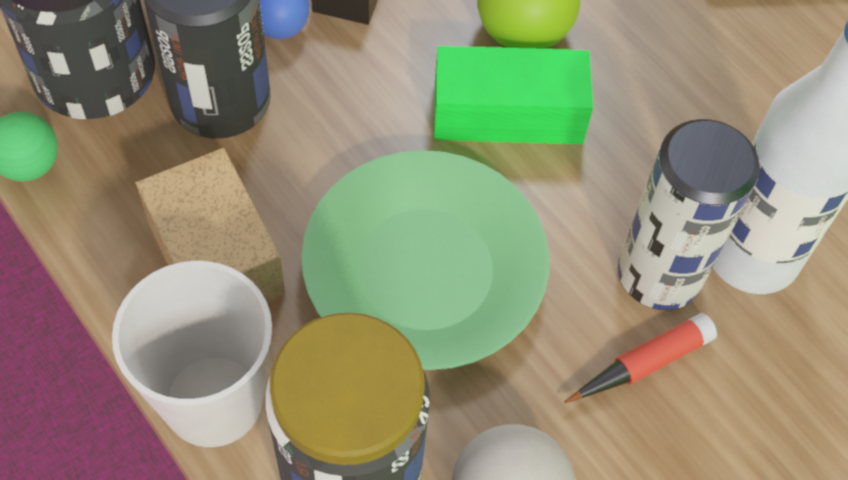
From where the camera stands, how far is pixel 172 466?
1643 millimetres

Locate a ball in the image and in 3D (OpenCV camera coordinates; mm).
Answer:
[26, 146], at (-239, -56, 749)

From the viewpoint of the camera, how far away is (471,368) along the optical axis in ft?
2.399

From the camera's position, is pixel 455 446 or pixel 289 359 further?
pixel 455 446

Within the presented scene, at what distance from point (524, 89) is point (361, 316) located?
0.252m

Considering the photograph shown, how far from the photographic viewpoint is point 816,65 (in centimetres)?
84.9

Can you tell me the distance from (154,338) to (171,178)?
103mm

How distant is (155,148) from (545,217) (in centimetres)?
25.3

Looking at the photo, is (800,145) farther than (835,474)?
No

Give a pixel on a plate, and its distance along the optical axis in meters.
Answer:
(429, 254), 0.762 meters

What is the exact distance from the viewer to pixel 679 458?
70.9 centimetres

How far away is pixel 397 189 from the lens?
0.776 metres

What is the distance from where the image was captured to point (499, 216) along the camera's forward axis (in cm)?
76.8

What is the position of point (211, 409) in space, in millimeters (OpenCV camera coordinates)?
(-107, 85, 627)

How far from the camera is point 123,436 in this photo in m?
1.661

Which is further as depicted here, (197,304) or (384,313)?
(384,313)

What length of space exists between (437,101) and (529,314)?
147 mm

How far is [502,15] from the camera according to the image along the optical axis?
31.57 inches

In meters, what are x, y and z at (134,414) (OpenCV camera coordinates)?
(-0.390, 0.235, 1.676)
